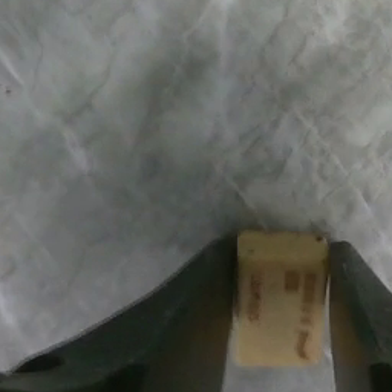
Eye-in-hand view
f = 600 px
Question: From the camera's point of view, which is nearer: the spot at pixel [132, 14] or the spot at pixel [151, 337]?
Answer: The spot at pixel [151, 337]

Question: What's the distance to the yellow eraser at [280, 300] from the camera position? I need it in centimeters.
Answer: Approximately 14.3 cm

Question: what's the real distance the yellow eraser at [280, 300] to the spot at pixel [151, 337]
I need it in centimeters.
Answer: Approximately 6.0 cm

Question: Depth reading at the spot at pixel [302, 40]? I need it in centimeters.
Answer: Approximately 12.8 cm

